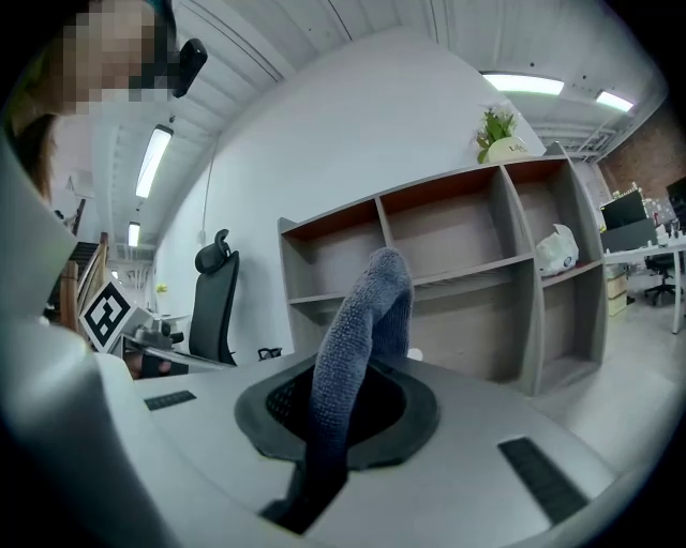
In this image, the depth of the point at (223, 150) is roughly 41 in.
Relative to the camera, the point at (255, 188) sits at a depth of 30 in.
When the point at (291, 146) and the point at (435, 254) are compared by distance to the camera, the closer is the point at (435, 254).
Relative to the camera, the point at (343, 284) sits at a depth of 21 in.
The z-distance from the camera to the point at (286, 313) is 25 in.
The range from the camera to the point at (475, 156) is 14 in.
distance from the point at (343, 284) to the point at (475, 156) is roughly 24 in
